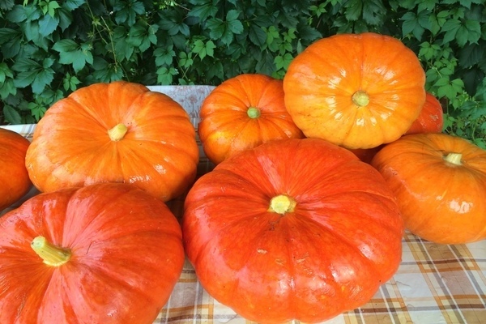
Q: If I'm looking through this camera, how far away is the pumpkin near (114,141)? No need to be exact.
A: 1047 mm
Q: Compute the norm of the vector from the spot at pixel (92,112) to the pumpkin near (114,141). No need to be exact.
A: 89 mm
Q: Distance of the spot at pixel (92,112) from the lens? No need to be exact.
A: 1086 mm
